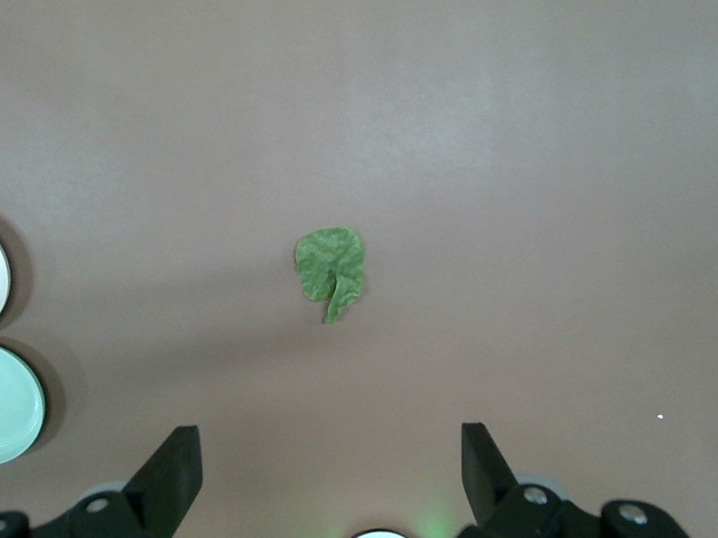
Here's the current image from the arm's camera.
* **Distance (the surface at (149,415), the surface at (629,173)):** 802 mm
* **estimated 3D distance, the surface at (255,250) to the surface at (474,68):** 395 mm
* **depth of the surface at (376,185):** 628 mm
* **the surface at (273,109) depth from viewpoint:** 607 mm
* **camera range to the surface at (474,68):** 596 mm
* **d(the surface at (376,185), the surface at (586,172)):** 298 mm
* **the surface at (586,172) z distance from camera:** 622 mm
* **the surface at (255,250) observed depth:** 645 mm
